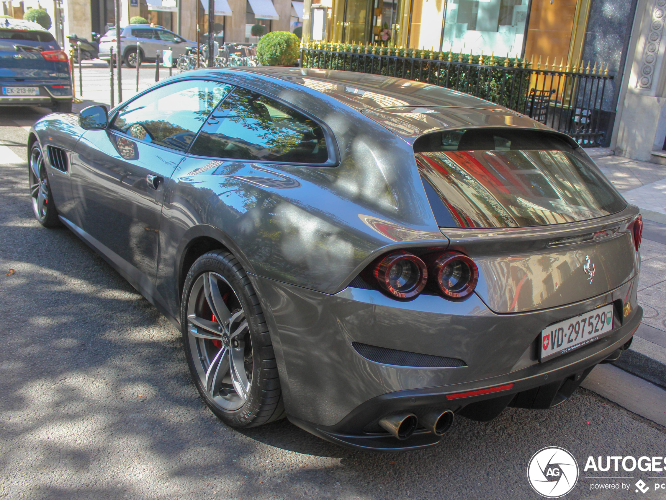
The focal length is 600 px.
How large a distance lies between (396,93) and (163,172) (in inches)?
49.9

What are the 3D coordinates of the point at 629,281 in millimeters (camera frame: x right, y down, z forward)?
(1325, 140, 2642)

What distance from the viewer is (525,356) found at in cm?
222

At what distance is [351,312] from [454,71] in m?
8.21

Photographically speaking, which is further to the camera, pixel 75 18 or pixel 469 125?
pixel 75 18

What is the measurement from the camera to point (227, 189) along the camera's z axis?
265 cm

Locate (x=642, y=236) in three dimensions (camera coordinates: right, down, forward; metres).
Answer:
(3.03, -0.14, 5.79)

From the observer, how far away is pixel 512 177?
2451mm

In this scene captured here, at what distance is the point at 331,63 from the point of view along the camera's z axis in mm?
11775

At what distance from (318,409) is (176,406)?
0.92m

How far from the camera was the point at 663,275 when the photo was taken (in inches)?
188

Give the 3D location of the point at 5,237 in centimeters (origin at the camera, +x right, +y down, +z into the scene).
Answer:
(-269, -10, 494)

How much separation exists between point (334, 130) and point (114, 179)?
1692mm

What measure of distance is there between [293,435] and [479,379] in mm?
979

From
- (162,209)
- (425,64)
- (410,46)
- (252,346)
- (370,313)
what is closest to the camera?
(370,313)

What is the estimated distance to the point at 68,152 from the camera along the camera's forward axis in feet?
14.1

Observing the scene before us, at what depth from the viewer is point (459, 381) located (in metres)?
2.10

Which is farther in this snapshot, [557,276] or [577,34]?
[577,34]

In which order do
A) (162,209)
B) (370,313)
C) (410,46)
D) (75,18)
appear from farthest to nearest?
(75,18)
(410,46)
(162,209)
(370,313)

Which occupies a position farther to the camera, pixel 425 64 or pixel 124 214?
pixel 425 64

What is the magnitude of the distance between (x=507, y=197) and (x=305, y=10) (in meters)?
15.5

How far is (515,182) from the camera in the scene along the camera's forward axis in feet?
7.96

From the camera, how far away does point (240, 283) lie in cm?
246
